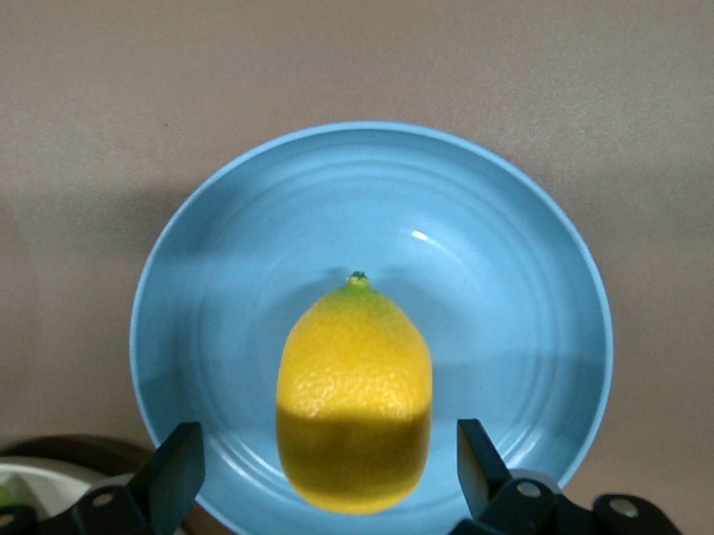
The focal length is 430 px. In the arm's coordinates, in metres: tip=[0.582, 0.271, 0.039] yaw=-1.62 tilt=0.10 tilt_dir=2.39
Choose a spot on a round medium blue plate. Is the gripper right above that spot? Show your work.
Round medium blue plate: pixel (502, 280)
Spot straight below the gripper: (330, 426)
Gap right in the picture ≈ 0.072 m
Gap up in the picture ≈ 0.049 m
Picture right, in the arm's axes = (cos(yaw), sin(yaw)) = (cos(-1.62), sin(-1.62)) = (-0.049, -0.999)
Picture up, in the arm's axes = (-sin(yaw), cos(yaw)) = (0.999, -0.049)
Move = gap right × picture right + gap up × picture up = 0.072 × (-0.049, -0.999) + 0.049 × (0.999, -0.049) = (0.045, -0.074) m
Target = tip + move = (0.582, 0.271) + (0.045, -0.074) = (0.627, 0.197) m
Distance to move = √(0.045² + (-0.074)²) = 0.087 m
Lined up (within 0.02 m)? 0.087 ≥ 0.02, so no
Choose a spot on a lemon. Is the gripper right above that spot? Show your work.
Lemon: pixel (354, 395)
Spot straight below the gripper: (330, 426)
Gap right in the picture ≈ 0.011 m
Gap up in the picture ≈ 0.022 m
Picture right, in the arm's axes = (cos(yaw), sin(yaw)) = (cos(-1.62), sin(-1.62)) = (-0.049, -0.999)
Picture up, in the arm's axes = (-sin(yaw), cos(yaw)) = (0.999, -0.049)
Move = gap right × picture right + gap up × picture up = 0.011 × (-0.049, -0.999) + 0.022 × (0.999, -0.049) = (0.021, -0.012) m
Target = tip + move = (0.582, 0.271) + (0.021, -0.012) = (0.603, 0.259) m
Distance to move = √(0.021² + (-0.012)²) = 0.024 m
Lined up (within 0.02 m)? 0.024 ≥ 0.02, so no
